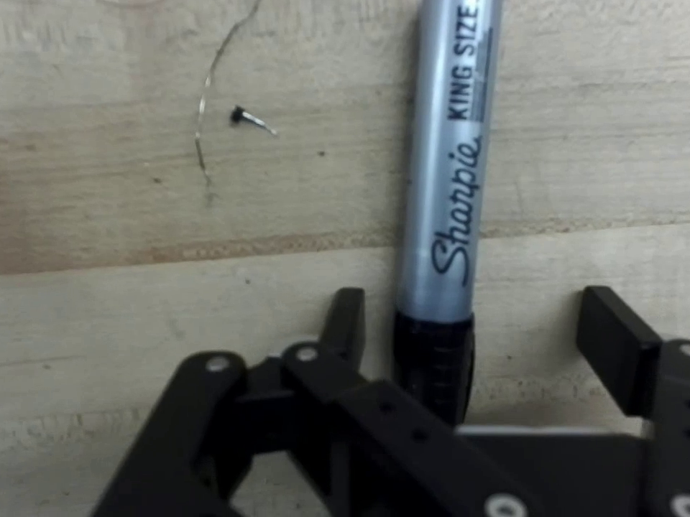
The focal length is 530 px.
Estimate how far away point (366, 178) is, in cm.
15.4
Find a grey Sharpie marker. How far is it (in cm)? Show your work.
Pixel: (459, 22)
Edge pixels: (408, 206), (480, 212)
Apparent size = sqrt((480 - 408)^2 + (212 - 206)^2) = 72 px
Actual size: about 1.9 cm
Distance from the camera = focal length * actual size / apparent size = 530 * 1.9 / 72 = 14.0 cm
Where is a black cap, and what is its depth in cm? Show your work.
Pixel: (433, 345)
Edge pixels: (394, 367), (472, 371)
Apparent size = sqrt((472 - 394)^2 + (371 - 367)^2) = 78 px
Actual size: about 2.2 cm
Distance from the camera = focal length * actual size / apparent size = 530 * 2.2 / 78 = 14.9 cm
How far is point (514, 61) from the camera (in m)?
0.150
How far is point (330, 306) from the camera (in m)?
0.161
